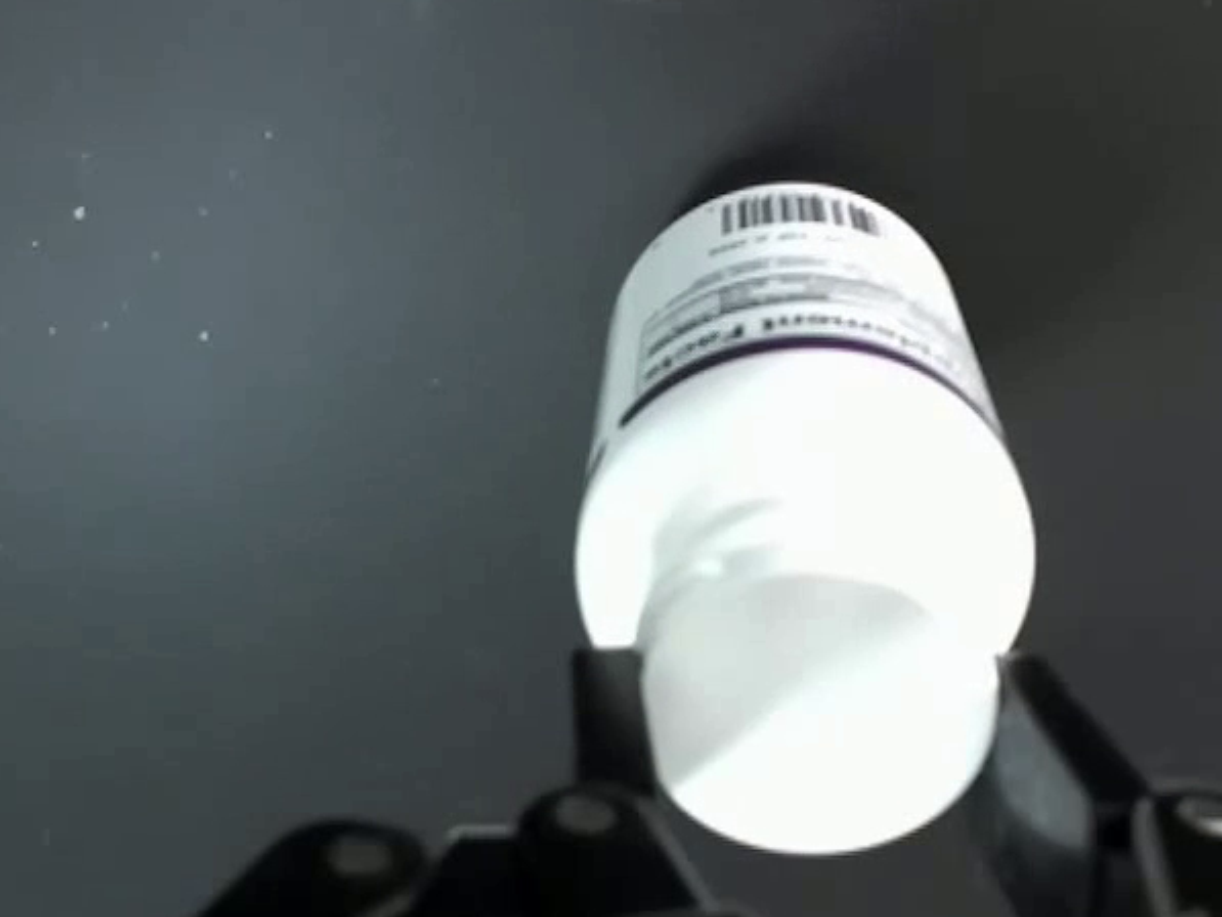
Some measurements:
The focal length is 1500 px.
the bottle how wide
Answer in mm. 52 mm
Estimate how far from the lens the bottle is. Answer in mm. 163 mm or so.
